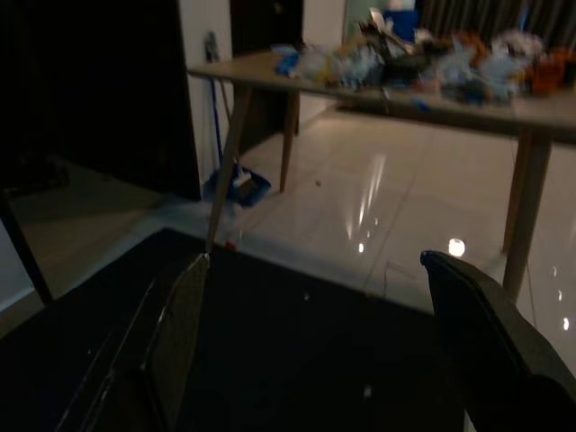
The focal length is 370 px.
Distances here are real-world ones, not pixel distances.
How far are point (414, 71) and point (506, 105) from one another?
0.770 feet

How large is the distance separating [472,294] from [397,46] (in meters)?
1.191

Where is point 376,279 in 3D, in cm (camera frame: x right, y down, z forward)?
(31.9, 24.7, 131.9)

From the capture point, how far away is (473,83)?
874mm

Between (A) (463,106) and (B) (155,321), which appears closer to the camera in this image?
(B) (155,321)

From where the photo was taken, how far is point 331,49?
1.037 m

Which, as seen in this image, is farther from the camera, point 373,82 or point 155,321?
point 373,82

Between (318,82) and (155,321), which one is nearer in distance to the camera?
(155,321)

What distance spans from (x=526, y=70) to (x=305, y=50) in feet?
2.013

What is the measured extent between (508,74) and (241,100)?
753mm

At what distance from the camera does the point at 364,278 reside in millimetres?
1324

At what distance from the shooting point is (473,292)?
85 mm

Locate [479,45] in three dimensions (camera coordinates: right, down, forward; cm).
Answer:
(55.5, -48.1, 105.7)

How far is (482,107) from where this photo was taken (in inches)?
31.88

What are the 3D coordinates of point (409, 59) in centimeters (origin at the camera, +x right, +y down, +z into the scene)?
(31.7, -39.7, 95.6)

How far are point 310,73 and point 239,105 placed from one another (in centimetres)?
29.3

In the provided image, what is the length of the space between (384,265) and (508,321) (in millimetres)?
1359

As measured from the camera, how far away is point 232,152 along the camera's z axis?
1.251 metres

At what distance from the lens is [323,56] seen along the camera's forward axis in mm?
1010

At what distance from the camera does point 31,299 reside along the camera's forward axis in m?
1.131

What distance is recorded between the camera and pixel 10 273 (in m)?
1.062
